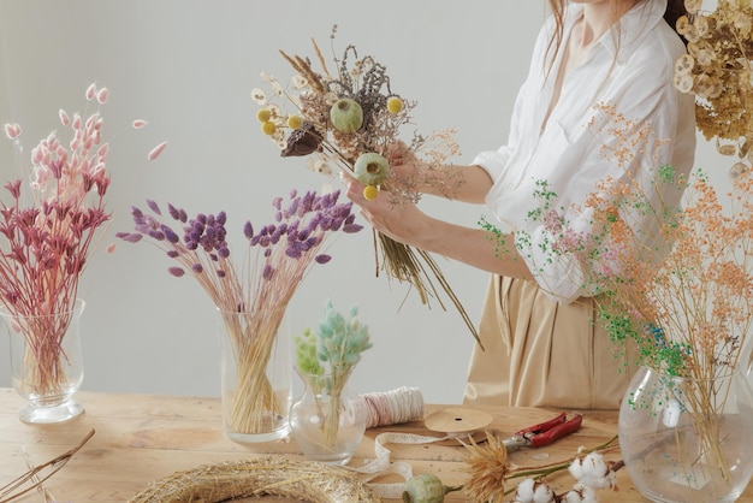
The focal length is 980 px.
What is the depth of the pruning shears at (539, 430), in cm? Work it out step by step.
Opposite edges: (507, 449), (582, 417)
True size across the line of sight ~ 15.9 cm
Size in the image = sqrt((582 - 507)**2 + (449 - 417)**2) = 82 px
Distance from the camera = focal length * true size / size in the image = 980 * 15.9 / 82 = 190.0 cm
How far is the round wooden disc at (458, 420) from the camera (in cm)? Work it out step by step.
Opposite edges: (423, 420), (493, 420)
True size across the line of sight ~ 13.7 cm
Size in the image = 493 - 423 = 70 px
Distance from the camera = focal length * true size / size in the image = 980 * 13.7 / 70 = 191.8 cm
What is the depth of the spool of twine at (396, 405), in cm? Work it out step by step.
Opposite edges: (365, 411), (424, 402)
True size across the line of sight ~ 11.9 cm
Size in the image = sqrt((424 - 365)**2 + (411 - 402)**2) = 60 px
Distance from the camera = focal length * true size / size in the image = 980 * 11.9 / 60 = 194.4 cm
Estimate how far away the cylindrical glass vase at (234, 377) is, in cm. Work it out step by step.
Opposite edges: (244, 312), (249, 443)
True size across the line of sight ~ 25.6 cm
Size in the image = sqrt((249 - 244)**2 + (443 - 312)**2) = 131 px
Distance from the camera = focal length * true size / size in the image = 980 * 25.6 / 131 = 191.5 cm
